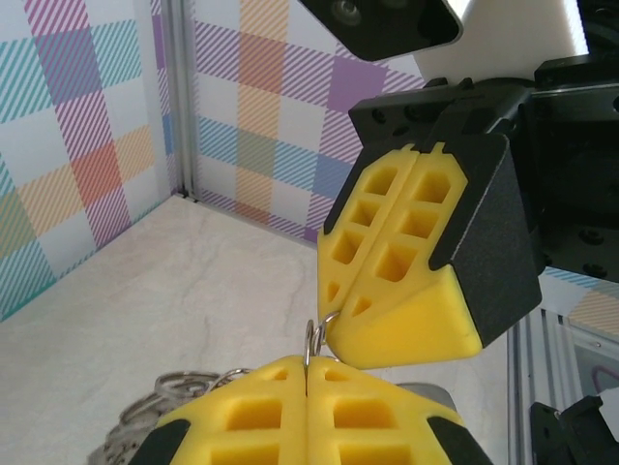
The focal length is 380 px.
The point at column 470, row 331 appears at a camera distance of 10 centimetres.
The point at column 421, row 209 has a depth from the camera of 10 centimetres.
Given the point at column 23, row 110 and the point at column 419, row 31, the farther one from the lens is the point at column 23, row 110.
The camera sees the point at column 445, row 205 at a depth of 10 centimetres.
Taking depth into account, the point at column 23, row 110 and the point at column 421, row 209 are 57 centimetres apart.
